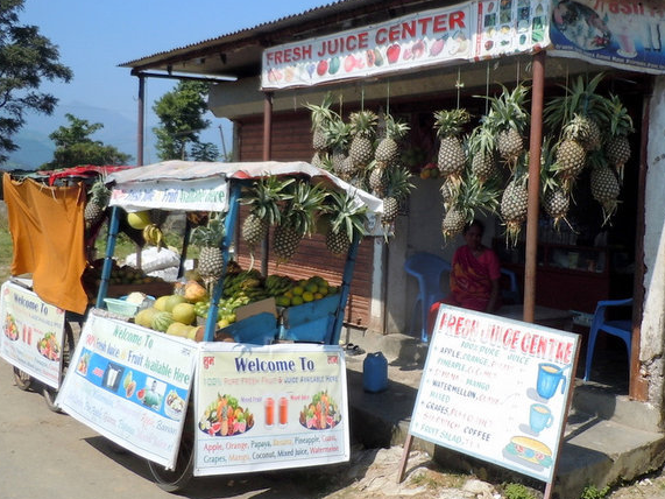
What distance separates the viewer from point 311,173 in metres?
5.25

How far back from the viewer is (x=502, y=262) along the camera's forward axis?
8879 mm

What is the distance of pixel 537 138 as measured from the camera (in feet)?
15.7

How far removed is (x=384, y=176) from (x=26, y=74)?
96.1ft

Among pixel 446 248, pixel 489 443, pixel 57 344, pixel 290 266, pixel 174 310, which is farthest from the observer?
pixel 290 266

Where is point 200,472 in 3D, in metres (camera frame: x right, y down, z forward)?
(-0.88, 1.49, 4.89)

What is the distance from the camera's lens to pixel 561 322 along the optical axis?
714 cm

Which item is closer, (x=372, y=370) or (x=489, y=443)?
(x=489, y=443)

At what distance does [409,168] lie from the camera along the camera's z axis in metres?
7.98

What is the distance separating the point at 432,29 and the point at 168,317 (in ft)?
10.2

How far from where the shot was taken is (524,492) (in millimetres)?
4695

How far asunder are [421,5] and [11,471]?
511 cm

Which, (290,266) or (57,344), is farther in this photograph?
(290,266)

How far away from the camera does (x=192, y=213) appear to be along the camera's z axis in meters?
7.34

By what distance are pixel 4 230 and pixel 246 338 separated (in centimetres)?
2059

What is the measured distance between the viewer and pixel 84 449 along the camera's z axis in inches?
247

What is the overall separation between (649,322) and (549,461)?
1.73 m

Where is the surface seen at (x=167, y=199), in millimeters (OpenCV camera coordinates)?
(-1270, -382, 5574)

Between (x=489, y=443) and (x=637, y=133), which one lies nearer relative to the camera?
(x=489, y=443)

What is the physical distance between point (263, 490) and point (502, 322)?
2250 mm

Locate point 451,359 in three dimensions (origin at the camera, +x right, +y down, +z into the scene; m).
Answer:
(0.84, 0.78, 5.06)

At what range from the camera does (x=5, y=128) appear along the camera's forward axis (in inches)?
1265

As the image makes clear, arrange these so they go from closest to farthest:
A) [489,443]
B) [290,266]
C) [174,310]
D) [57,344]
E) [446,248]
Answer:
[489,443] → [174,310] → [57,344] → [446,248] → [290,266]
